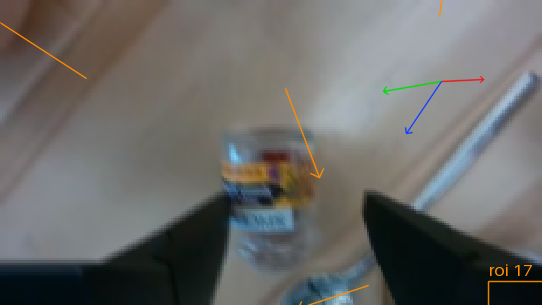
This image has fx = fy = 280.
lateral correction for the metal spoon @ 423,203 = 7 cm right.
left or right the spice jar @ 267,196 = Left.
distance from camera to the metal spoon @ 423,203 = 15 cm.
